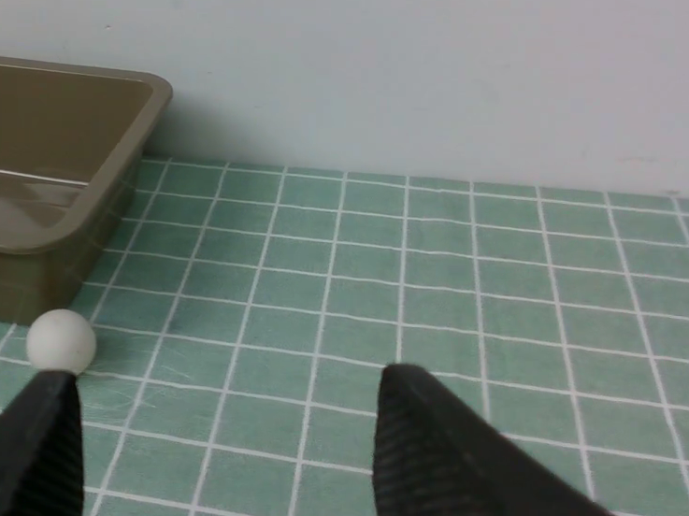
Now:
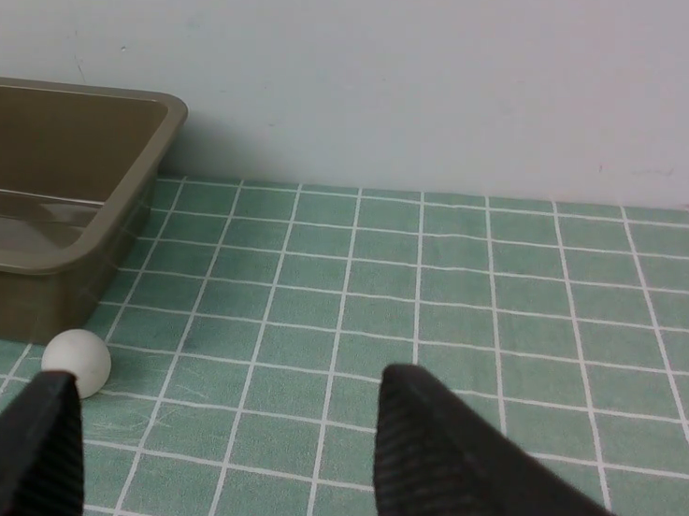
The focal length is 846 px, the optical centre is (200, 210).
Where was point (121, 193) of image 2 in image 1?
[107, 173]
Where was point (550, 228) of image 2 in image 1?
[533, 213]
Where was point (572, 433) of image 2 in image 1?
[555, 416]
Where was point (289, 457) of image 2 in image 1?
[274, 438]
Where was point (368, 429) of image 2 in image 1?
[353, 412]
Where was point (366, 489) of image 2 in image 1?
[352, 473]
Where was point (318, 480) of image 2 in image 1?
[302, 460]
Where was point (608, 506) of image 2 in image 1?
[592, 492]
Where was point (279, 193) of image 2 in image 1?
[265, 175]
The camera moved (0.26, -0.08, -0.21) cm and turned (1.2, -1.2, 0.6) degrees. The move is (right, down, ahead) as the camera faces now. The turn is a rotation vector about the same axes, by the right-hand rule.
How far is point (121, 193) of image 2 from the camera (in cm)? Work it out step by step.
Same point in image 1: (107, 173)
Lens distortion: small
Without the rotation = (107, 173) rotated by (-1.2, 1.2, -0.6) degrees = (125, 192)
Parallax in x = 125 - 121 = 4 px, too small to triangulate
Depth by eye ≈ 52.4 cm
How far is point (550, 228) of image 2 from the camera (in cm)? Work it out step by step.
Same point in image 1: (533, 213)
Lens distortion: small
Without the rotation = (533, 213) rotated by (-1.2, 1.2, -0.6) degrees = (554, 227)
Parallax in x = 554 - 550 = 4 px, too small to triangulate
Depth by eye ≈ 62.2 cm
